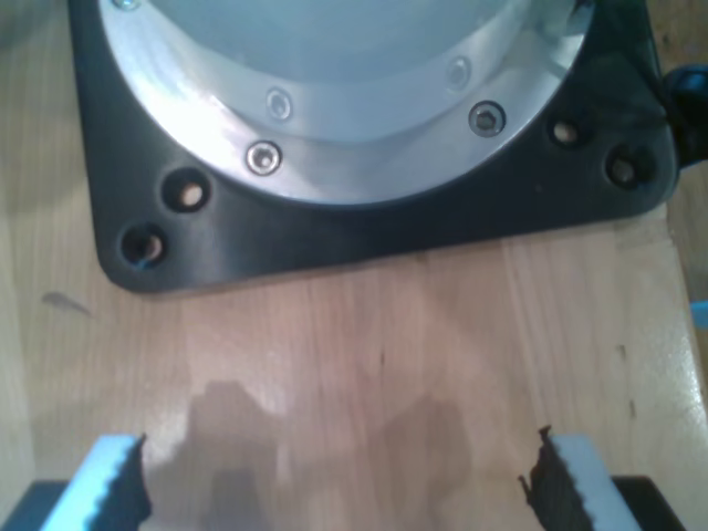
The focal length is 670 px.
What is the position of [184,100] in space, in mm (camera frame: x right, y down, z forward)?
(-40, -40, 160)

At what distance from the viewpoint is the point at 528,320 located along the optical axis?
0.170 m

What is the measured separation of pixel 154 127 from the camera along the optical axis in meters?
0.164

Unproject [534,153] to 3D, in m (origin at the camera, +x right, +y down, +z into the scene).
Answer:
(0.042, -0.027, 0.158)

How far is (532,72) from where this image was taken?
0.428 feet

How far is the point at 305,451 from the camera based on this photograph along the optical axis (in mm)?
171

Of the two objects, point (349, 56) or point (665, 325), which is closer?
point (349, 56)

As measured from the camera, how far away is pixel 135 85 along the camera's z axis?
16.1cm

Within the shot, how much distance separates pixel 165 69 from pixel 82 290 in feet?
0.200

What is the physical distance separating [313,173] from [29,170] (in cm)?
8.1

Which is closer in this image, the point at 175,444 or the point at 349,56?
the point at 349,56

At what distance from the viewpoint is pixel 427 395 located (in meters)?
0.170

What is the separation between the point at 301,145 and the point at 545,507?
0.277ft

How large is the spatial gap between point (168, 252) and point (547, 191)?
96mm

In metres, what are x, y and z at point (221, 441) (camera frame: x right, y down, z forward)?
(-0.034, 0.043, 0.172)

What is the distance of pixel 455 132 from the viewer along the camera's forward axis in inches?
5.42

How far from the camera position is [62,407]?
17.5 cm

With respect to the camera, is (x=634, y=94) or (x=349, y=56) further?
(x=634, y=94)

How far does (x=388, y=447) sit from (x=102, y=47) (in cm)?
12.6

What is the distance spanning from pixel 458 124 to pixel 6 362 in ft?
0.426

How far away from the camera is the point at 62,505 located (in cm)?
10.4
